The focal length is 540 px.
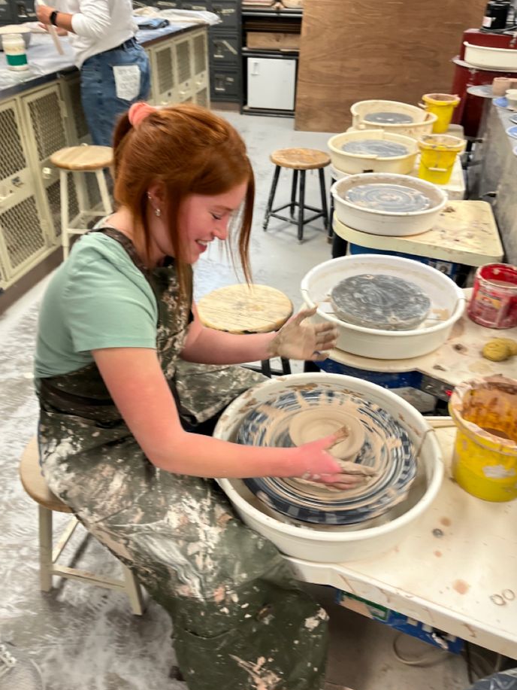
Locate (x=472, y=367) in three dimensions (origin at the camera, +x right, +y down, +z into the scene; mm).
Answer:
(544, 57, 1379)

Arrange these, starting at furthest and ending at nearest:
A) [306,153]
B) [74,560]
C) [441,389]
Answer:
[306,153] > [74,560] > [441,389]

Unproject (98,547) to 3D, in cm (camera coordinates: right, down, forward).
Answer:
(-51, 65, 173)

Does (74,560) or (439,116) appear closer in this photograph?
(74,560)

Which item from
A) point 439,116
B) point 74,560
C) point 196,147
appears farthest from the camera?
point 439,116

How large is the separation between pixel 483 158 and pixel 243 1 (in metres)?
4.23

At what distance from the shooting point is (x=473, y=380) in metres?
1.15

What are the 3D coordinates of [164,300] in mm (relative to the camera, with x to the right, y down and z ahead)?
(-202, -95, 1153)

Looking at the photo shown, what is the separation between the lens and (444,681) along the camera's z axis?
1376mm

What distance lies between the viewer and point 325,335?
135cm

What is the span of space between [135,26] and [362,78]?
289cm

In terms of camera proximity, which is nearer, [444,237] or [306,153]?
[444,237]

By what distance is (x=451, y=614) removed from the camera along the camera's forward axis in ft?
2.95

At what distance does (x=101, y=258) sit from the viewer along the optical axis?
99 centimetres

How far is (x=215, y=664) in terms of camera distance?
106 cm

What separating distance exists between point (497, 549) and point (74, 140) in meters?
3.39

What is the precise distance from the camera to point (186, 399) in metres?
1.42

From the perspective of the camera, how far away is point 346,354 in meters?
1.43

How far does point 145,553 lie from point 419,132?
2441mm

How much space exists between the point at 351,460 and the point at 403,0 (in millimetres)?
5285

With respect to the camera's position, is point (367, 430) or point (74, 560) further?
point (74, 560)

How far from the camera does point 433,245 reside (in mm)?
1860

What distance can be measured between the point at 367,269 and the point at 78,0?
2503 mm
